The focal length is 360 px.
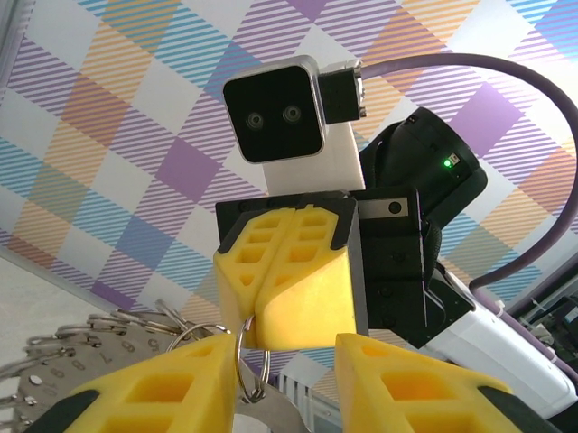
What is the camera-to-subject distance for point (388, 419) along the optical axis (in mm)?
55

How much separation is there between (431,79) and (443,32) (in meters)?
0.067

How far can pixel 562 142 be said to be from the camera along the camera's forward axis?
0.577 metres

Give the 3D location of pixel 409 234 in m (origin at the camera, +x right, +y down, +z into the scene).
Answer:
(0.060, 0.008, 0.170)

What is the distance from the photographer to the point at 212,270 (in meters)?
0.697

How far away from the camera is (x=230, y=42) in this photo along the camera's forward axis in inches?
20.96

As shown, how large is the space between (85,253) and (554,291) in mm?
907

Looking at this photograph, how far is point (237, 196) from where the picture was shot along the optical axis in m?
0.633

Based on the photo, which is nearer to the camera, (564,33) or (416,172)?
(416,172)

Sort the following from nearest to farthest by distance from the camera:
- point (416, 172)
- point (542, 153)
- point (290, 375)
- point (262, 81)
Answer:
point (262, 81)
point (416, 172)
point (542, 153)
point (290, 375)

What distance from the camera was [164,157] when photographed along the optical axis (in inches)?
23.95

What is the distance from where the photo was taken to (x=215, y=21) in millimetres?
521

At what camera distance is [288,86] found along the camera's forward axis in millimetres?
157

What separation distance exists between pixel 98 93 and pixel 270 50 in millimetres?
285

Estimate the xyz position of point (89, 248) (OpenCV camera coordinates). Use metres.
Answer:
(-0.377, 0.060, 0.684)

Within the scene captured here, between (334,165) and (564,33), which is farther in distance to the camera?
(564,33)

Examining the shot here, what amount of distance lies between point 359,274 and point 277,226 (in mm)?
37
